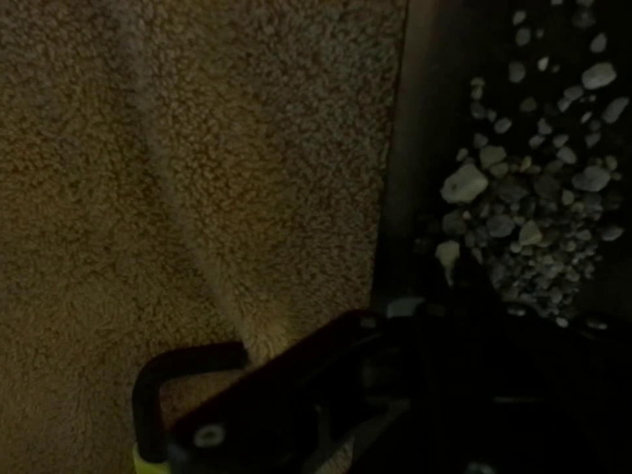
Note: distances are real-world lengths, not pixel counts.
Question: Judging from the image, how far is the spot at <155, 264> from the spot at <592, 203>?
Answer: About 16.1 centimetres.

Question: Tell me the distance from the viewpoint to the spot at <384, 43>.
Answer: About 16.1 centimetres.

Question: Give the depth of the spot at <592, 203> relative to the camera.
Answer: About 15.8 centimetres.

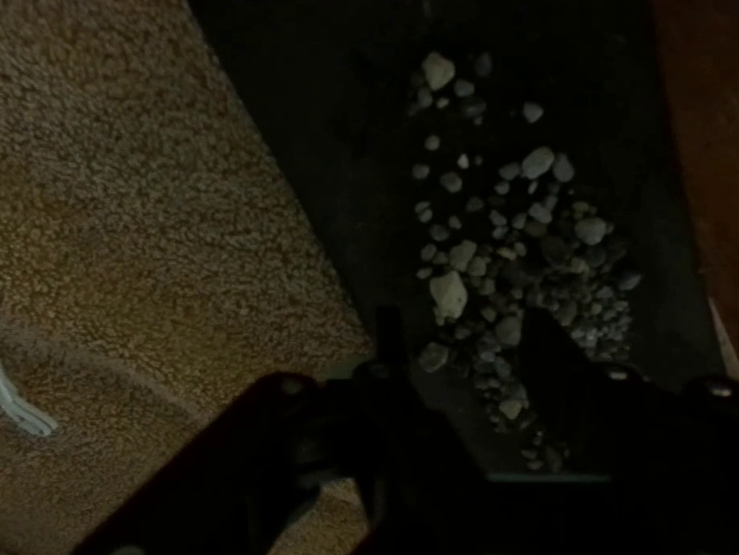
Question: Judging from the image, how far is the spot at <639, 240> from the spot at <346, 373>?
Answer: About 10.5 centimetres.

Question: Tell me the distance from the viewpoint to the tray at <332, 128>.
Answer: About 16.8 centimetres.

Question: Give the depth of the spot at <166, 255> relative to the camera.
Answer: About 19.3 centimetres.

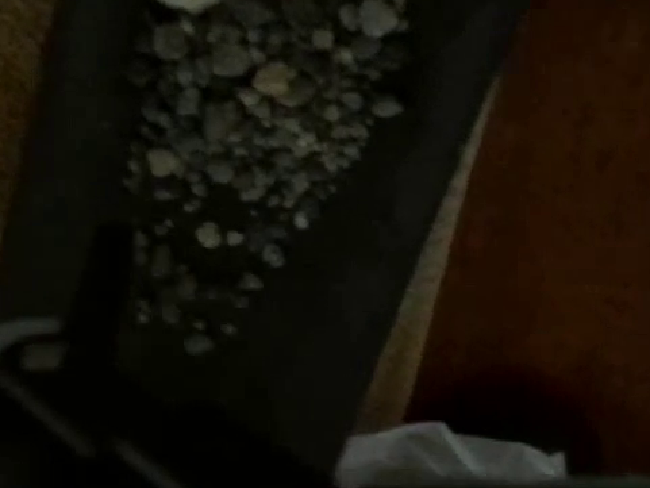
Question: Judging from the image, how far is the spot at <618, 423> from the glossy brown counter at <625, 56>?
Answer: About 10.4 centimetres.

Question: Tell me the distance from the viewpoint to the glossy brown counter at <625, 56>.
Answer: About 24.0 centimetres.

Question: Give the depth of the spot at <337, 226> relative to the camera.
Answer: About 24.5 centimetres.

